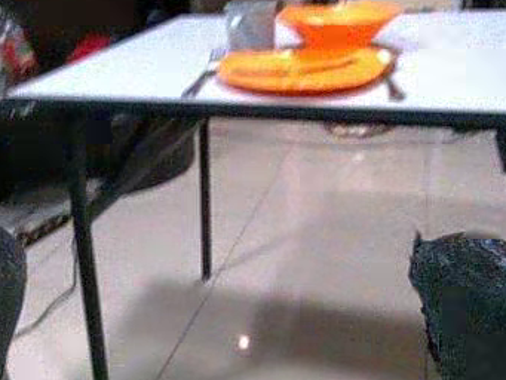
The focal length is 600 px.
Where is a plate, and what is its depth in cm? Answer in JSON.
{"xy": [291, 73], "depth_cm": 75.2}
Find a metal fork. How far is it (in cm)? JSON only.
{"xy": [199, 85], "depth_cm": 79.3}
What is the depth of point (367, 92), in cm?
69.7
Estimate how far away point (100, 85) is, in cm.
84.6
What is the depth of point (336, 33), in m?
0.830
